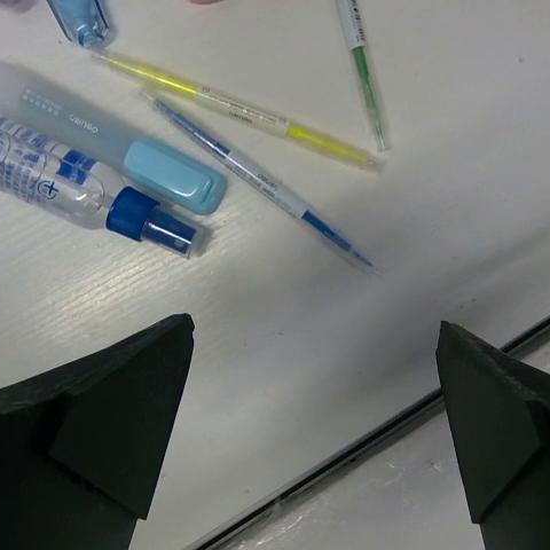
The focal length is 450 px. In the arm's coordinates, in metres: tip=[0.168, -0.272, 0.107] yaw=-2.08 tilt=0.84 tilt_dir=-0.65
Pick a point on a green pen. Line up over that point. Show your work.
Green pen: pixel (354, 31)
Spot straight below the gripper: (292, 300)
Gap right in the image ≈ 0.030 m
Gap up in the image ≈ 0.141 m
Image right, in the arm's axes = (cos(yaw), sin(yaw)) = (cos(-2.08), sin(-2.08)) = (-0.487, -0.873)
Image up, in the arm's axes = (-sin(yaw), cos(yaw)) = (0.873, -0.487)
Move = gap right × image right + gap up × image up = 0.030 × (-0.487, -0.873) + 0.141 × (0.873, -0.487) = (0.108, -0.095) m
Target = tip + move = (0.168, -0.272) + (0.108, -0.095) = (0.276, -0.367) m
Length of the move = √(0.108² + (-0.095)²) = 0.144 m
Lined up already (within 0.02 m)? 0.144 ≥ 0.02, so no
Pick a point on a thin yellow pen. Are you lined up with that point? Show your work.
Thin yellow pen: pixel (213, 100)
Spot straight below the gripper: (292, 300)
Gap right in the image ≈ -0.041 m
Gap up in the image ≈ 0.103 m
Image right, in the arm's axes = (cos(yaw), sin(yaw)) = (cos(-2.08), sin(-2.08)) = (-0.487, -0.873)
Image up, in the arm's axes = (-sin(yaw), cos(yaw)) = (0.873, -0.487)
Move = gap right × image right + gap up × image up = -0.041 × (-0.487, -0.873) + 0.103 × (0.873, -0.487) = (0.110, -0.014) m
Target = tip + move = (0.168, -0.272) + (0.110, -0.014) = (0.278, -0.286) m
Length of the move = √(0.110² + (-0.014)²) = 0.111 m
Lined up (within 0.02 m)? 0.111 ≥ 0.02, so no
